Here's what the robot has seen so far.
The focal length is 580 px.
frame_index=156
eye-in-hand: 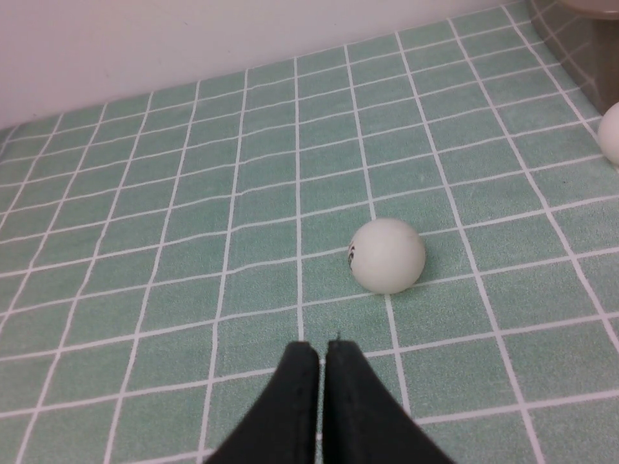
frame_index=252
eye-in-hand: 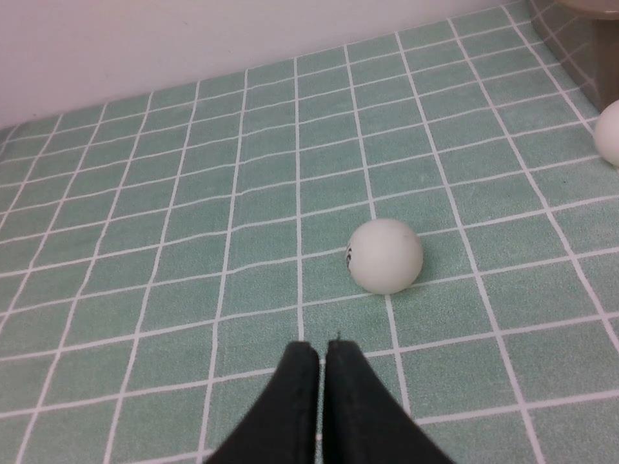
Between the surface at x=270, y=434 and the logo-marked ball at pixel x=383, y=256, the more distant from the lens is the logo-marked ball at pixel x=383, y=256.
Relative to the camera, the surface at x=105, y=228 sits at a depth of 409 mm.
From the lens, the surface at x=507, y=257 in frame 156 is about 306 mm away.
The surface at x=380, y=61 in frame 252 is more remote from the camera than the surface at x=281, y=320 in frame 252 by 185 mm.
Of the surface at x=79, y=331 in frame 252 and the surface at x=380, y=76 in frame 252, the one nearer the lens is the surface at x=79, y=331 in frame 252.
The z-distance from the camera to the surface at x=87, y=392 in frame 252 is 305 mm.
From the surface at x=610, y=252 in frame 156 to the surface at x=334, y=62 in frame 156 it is 300 mm.
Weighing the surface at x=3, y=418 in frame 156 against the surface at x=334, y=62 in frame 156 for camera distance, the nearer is the surface at x=3, y=418 in frame 156.
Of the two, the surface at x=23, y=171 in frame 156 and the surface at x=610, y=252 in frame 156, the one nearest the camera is the surface at x=610, y=252 in frame 156.
